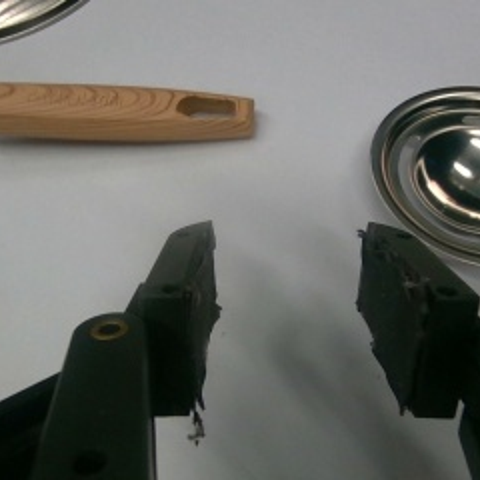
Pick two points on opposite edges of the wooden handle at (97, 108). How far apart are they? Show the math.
Physical size ≈ 2.0 cm
Opposite edges: (96, 138), (98, 86)
Size in the image = √((98 − 96)² + (138 − 86)²) = 52 px
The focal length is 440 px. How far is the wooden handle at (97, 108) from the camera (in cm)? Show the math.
Depth = focal length × physical size / size in the image = 440 × 2.0 / 52 = 16.9 cm
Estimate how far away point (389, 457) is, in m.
0.118
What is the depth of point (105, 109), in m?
0.169
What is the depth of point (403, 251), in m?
0.087
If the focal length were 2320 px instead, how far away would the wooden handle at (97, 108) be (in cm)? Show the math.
Depth = focal length × physical size / size in the image = 2320 × 2.0 / 52 = 89.2 cm
